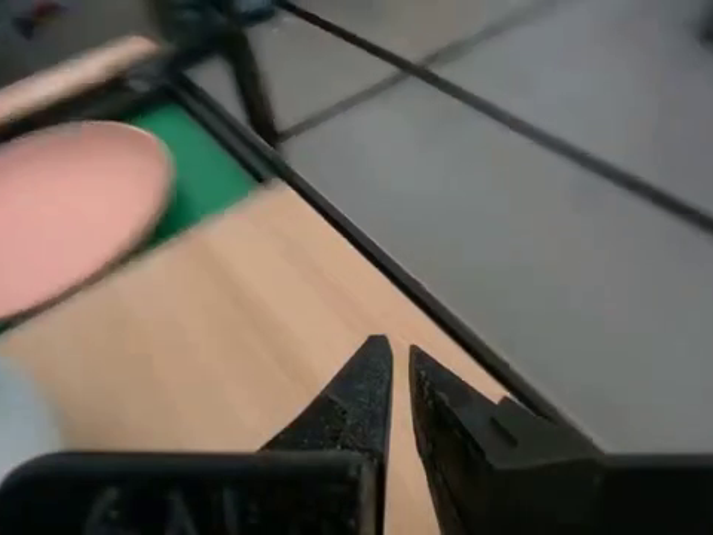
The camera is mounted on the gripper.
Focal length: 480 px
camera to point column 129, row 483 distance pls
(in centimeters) 3.5 centimeters
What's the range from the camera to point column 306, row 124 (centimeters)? 182.9 centimeters
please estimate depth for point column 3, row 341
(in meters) 0.232 meters
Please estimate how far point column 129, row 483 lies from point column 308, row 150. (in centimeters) 175.4 centimeters
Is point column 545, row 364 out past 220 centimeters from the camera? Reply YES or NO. NO
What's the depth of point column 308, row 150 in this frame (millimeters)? 1727 millimeters
